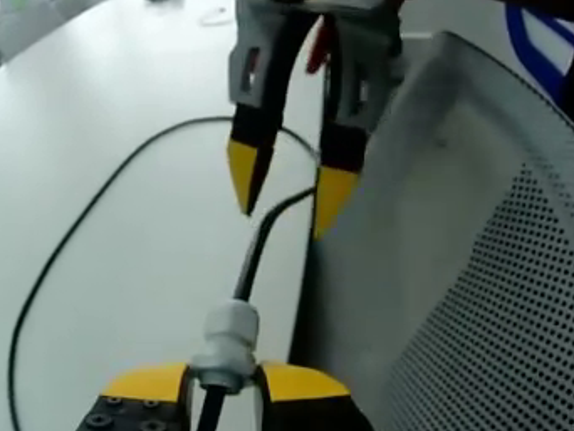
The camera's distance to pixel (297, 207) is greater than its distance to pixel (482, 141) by 214 millimeters.
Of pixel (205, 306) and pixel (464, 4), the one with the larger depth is pixel (464, 4).
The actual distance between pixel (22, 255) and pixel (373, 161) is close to 412 millimeters.
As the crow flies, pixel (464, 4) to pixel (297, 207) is 2046 millimeters.
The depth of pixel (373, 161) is 291 millimeters.
